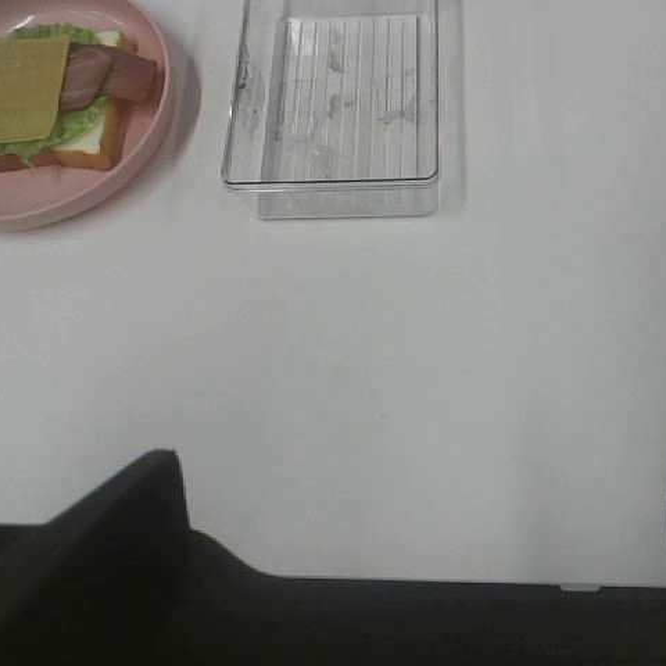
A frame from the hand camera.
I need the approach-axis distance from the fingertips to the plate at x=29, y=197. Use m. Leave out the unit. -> 0.364
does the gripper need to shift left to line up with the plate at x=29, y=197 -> Yes
